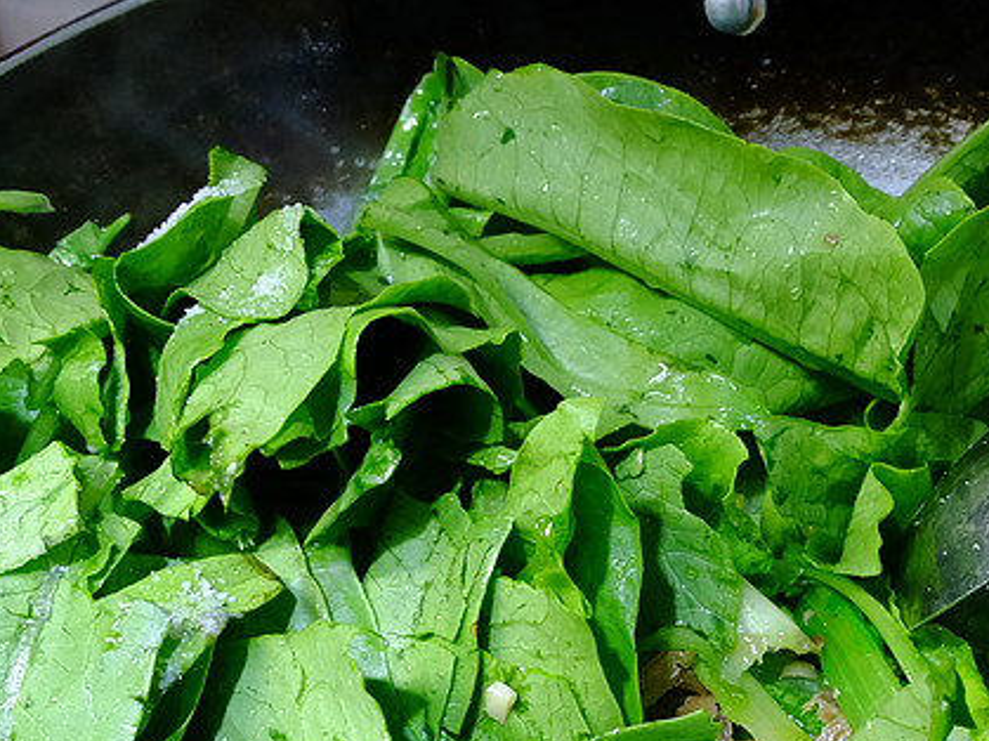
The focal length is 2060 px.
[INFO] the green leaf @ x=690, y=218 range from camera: 351mm
